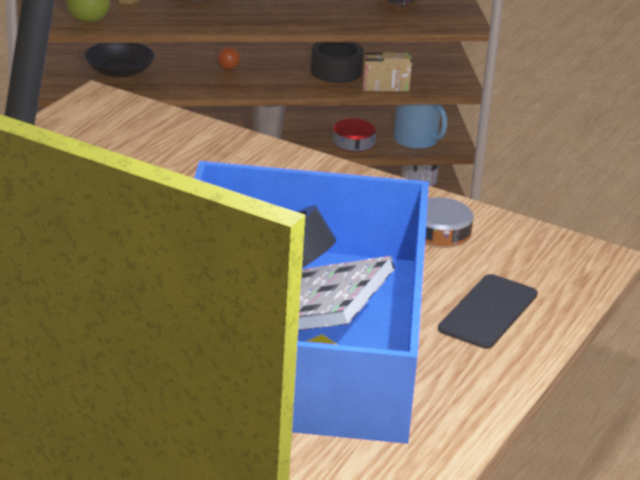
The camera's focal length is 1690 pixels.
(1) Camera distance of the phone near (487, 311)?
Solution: 2.15 m
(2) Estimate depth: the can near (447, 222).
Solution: 2.28 m
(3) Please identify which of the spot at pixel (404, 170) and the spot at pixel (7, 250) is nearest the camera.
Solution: the spot at pixel (7, 250)
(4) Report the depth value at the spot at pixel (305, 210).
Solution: 2.06 m
